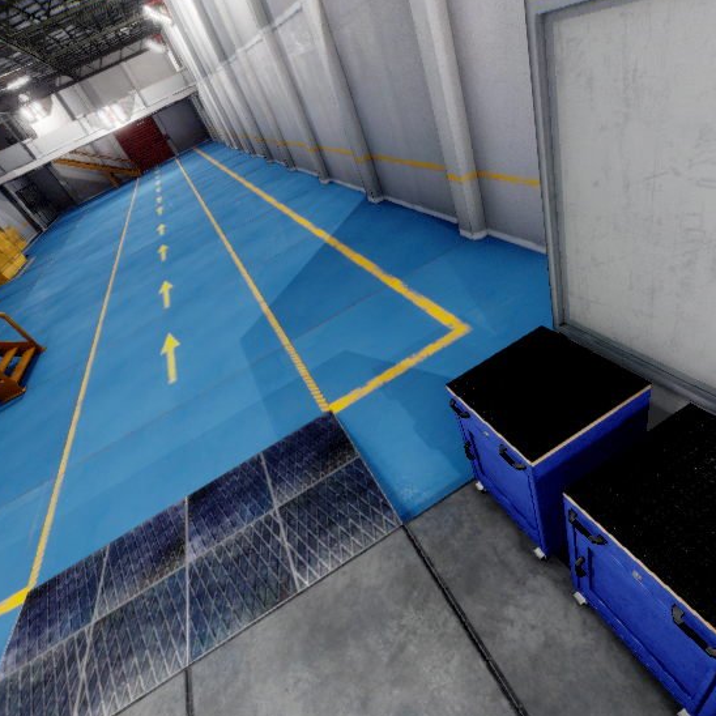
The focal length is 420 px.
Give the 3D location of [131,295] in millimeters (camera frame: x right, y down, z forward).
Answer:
(-6411, -1737, 11919)

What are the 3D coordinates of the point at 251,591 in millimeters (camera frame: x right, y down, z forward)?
(-909, 1995, 3523)

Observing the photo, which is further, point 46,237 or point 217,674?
point 46,237

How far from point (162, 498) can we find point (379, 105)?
779 centimetres

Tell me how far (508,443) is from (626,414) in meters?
0.66

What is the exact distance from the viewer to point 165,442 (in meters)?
5.94

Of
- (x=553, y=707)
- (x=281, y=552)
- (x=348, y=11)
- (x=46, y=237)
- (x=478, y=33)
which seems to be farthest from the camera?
(x=46, y=237)

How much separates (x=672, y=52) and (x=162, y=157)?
48837 mm

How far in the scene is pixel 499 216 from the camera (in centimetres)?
659

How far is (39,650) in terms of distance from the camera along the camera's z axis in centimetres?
393

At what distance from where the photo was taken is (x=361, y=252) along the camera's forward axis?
8.46 meters

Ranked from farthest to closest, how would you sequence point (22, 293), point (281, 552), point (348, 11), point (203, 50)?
point (203, 50), point (22, 293), point (348, 11), point (281, 552)

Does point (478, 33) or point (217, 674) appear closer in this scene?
point (217, 674)

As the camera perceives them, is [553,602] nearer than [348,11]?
Yes

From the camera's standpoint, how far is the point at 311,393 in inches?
219

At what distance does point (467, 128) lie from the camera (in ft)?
20.2

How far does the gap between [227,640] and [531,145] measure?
20.2ft

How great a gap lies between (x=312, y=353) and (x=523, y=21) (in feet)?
15.1

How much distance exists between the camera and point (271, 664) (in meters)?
2.99

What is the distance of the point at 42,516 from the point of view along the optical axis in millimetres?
5648

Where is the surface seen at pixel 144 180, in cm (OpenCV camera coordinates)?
(-1777, -1467, 3530)

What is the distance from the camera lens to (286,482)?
14.5ft

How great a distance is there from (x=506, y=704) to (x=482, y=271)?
528cm
